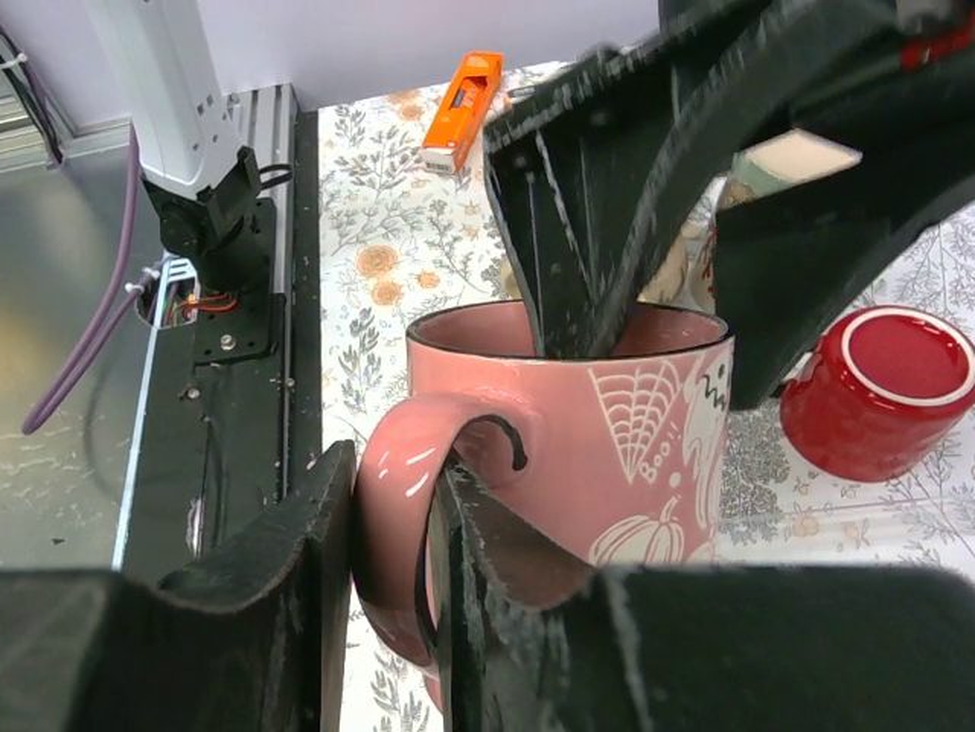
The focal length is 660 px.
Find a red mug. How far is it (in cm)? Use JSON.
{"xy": [890, 382], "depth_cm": 37.9}
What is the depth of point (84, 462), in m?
0.55
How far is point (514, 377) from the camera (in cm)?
14.3
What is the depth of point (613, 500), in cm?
15.0
